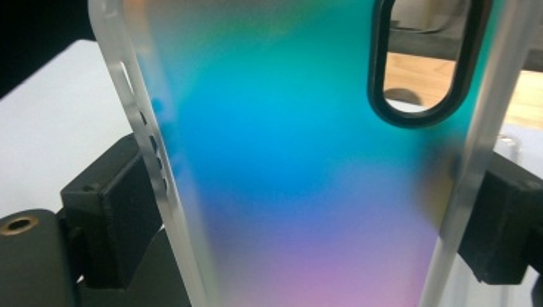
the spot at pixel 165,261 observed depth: 26 cm
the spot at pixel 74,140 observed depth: 40 cm
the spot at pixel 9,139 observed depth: 44 cm
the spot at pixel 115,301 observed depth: 25 cm
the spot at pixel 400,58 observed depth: 41 cm
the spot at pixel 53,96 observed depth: 48 cm
